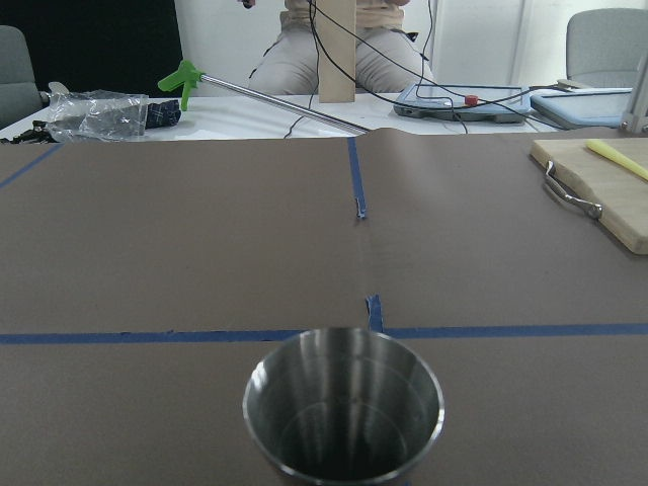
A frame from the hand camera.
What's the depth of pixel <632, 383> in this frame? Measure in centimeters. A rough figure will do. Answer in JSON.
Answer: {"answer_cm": 26}
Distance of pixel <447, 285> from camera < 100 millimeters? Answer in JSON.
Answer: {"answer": false}
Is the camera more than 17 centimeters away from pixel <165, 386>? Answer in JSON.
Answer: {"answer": true}
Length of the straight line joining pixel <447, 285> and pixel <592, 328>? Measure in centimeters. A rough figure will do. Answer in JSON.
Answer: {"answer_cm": 10}
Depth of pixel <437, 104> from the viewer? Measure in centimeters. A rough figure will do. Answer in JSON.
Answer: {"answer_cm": 106}
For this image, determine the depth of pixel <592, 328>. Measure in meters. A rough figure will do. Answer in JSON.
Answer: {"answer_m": 0.30}
